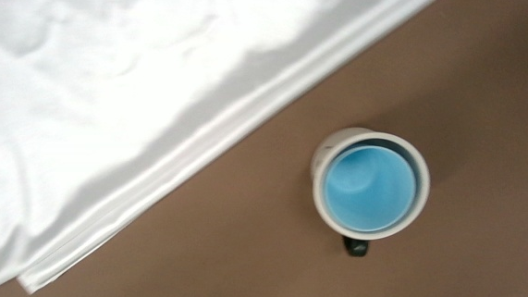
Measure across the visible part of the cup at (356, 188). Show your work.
True size ≈ 9.7 cm
Edges: (319, 213), (416, 149)
Apparent size = √((416 − 319)² + (213 − 149)²) = 116 px
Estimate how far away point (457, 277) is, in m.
0.407
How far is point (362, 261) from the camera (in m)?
0.416
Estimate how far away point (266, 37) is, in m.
0.358
